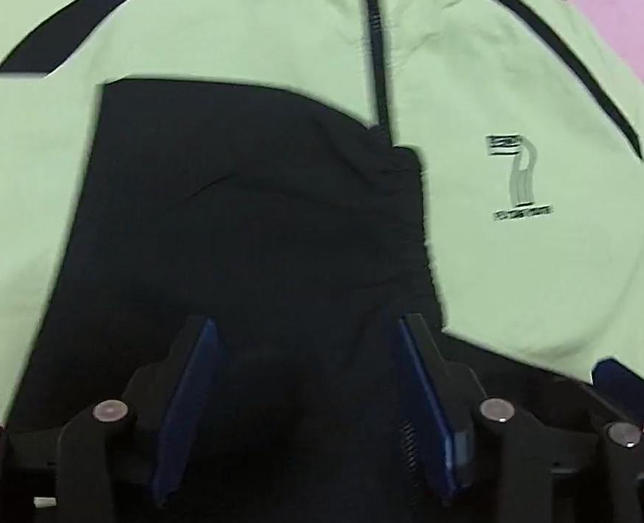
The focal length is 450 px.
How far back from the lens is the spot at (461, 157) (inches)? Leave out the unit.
11.8
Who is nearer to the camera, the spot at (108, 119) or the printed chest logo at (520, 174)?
spot at (108, 119)
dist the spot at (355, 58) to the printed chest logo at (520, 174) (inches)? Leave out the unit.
5.9
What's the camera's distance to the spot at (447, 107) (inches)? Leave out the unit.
11.7
